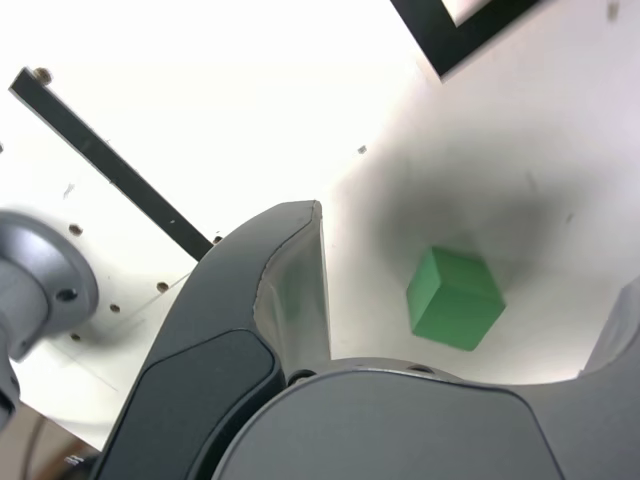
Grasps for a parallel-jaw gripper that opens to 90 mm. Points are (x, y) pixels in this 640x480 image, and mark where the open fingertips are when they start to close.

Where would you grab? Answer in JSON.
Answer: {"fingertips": [[378, 291], [518, 291]]}

